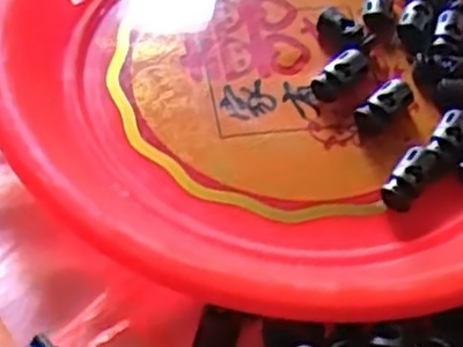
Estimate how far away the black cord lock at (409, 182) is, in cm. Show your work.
Endpoints: (431, 149), (386, 206)
Physical size ≈ 2.8 cm
Size in pixels = sqrt((431 - 386)^2 + (206 - 149)^2) = 73 px
Focal length ≈ 770 px
Depth = focal length * physical size / size in pixels = 770 * 2.8 / 73 = 29.5 cm
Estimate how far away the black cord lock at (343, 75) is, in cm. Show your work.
Endpoints: (314, 98), (365, 53)
Physical size ≈ 2.9 cm
Size in pixels = sqrt((365 - 314)^2 + (98 - 53)^2) = 68 px
Depth = focal length * physical size / size in pixels = 770 * 2.9 / 68 = 32.8 cm
